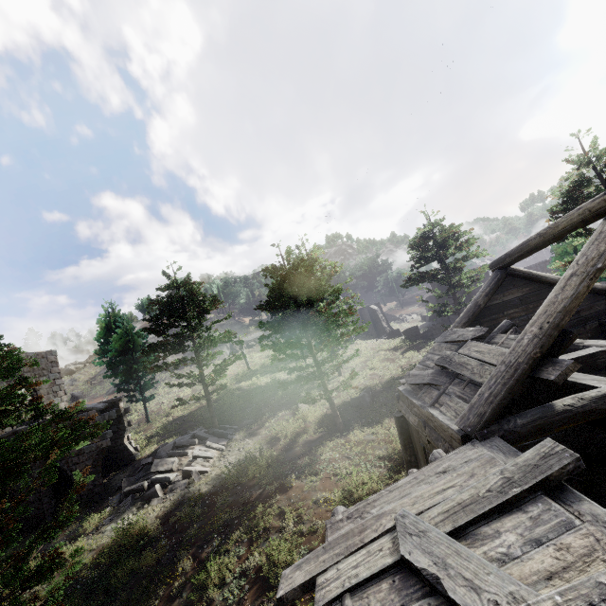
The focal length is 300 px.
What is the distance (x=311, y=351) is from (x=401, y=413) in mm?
6555

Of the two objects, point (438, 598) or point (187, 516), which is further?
point (187, 516)

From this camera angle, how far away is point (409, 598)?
289 cm

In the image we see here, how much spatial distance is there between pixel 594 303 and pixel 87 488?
23722 mm

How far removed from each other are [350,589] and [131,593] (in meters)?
10.4

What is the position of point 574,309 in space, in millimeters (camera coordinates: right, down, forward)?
(4487, 102, 5012)

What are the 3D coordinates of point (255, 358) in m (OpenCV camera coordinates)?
(-7.00, 8.11, 44.38)

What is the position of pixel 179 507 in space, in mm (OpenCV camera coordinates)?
(-5260, 8727, 12898)

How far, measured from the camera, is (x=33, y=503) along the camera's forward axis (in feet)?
53.1

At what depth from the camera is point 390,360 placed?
26.8 m

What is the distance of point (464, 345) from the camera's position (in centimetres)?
746

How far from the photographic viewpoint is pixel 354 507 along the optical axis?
4711mm

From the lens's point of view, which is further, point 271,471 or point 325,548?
point 271,471

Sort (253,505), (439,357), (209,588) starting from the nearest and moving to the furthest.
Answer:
1. (439,357)
2. (209,588)
3. (253,505)

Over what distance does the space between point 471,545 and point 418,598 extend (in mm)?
736

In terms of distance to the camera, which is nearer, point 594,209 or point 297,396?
point 594,209

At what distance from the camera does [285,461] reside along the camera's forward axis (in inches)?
537

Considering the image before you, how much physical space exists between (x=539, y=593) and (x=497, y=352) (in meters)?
4.57

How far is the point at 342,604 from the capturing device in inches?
126

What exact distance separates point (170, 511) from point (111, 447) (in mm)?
9232

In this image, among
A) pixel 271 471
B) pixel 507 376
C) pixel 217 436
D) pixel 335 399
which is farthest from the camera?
pixel 335 399

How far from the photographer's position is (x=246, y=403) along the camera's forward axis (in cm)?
2359

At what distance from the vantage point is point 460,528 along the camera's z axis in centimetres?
329
